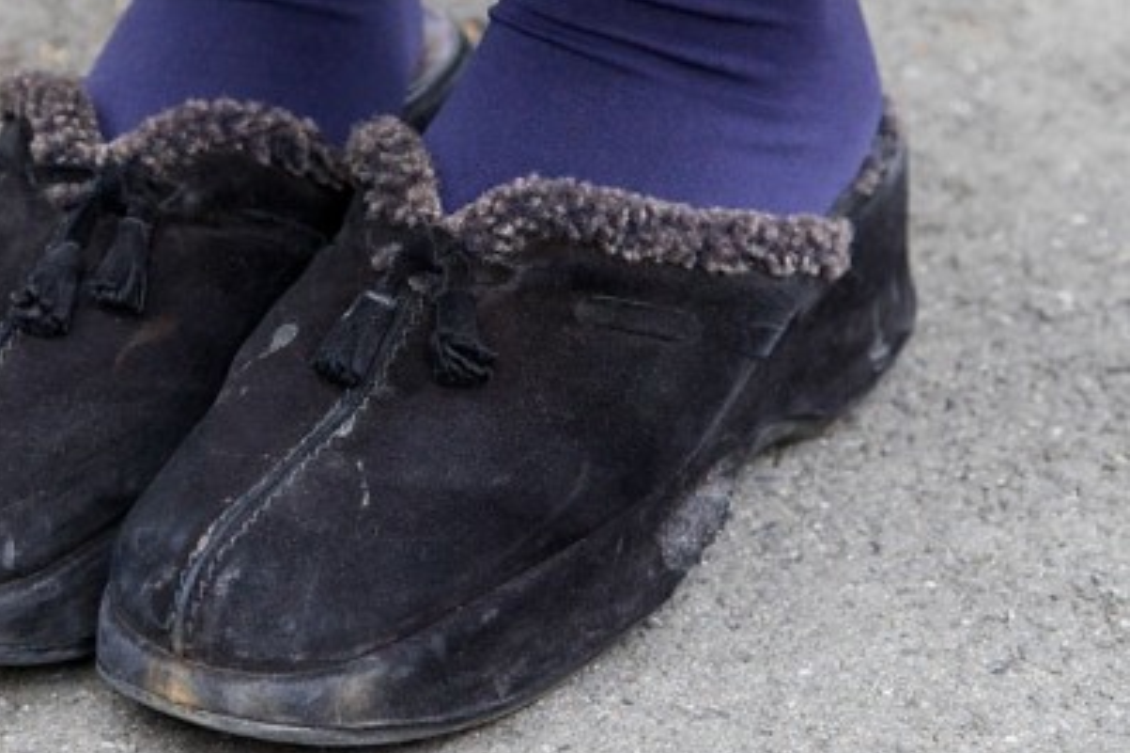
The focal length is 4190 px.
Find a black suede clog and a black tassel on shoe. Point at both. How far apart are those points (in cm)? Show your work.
Black suede clog: pixel (488, 447), depth ≈ 101.6 cm
Black tassel on shoe: pixel (443, 300), depth ≈ 102.2 cm
Difference across the image ≈ 3.7 cm
Depth difference = 102.2 - 101.6 = 0.6 cm
Distance = √(difference across the image² + depth difference²) = √(3.7² + 0.6²) = 3.7 cm
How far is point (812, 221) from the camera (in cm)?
105.2
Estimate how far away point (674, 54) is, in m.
1.049
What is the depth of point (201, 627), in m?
0.989
